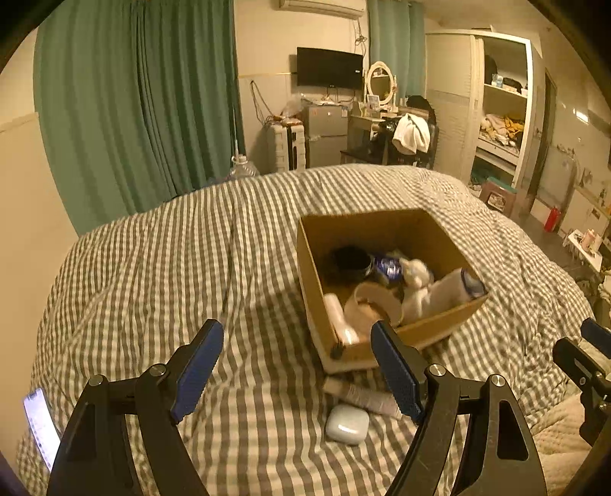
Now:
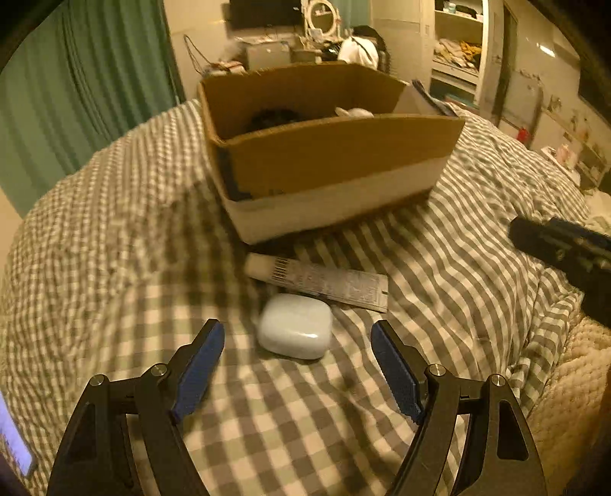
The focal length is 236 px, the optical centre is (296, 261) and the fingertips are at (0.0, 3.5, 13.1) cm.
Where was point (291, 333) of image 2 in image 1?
[345, 430]
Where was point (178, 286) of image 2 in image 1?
[283, 397]
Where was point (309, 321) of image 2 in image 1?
[357, 425]
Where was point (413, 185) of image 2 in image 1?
[439, 337]
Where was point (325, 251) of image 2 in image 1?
[371, 376]
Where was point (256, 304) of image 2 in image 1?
[325, 409]
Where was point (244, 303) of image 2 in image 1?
[320, 409]
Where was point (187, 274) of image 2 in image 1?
[288, 390]
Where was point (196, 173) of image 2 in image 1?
[277, 280]
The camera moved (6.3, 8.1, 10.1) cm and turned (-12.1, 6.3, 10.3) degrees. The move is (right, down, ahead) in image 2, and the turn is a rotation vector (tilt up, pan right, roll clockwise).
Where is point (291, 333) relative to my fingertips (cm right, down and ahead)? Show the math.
Same point in image 1: (345, 430)
Lens distortion: too large to triangulate
Estimated depth ≈ 14.3 cm
Right of the camera ≈ -0.3 cm
Down from the camera ≈ 4.6 cm
From the fingertips = (right, down, depth) - fingertips = (-0.3, 4.6, 14.3) - (0.0, 3.5, 13.1) = (-0.3, 1.1, 1.2) cm
Between the fingers? maybe
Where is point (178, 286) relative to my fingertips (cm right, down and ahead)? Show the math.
Same point in image 1: (283, 397)
Lens distortion: too large to triangulate
Estimated depth ≈ 14.7 cm
Right of the camera ≈ -8.1 cm
Down from the camera ≈ 1.7 cm
From the fingertips = (right, down, depth) - fingertips = (-8.1, 1.7, 14.7) - (0.0, 3.5, 13.1) = (-8.1, -1.8, 1.6) cm
Between the fingers? no
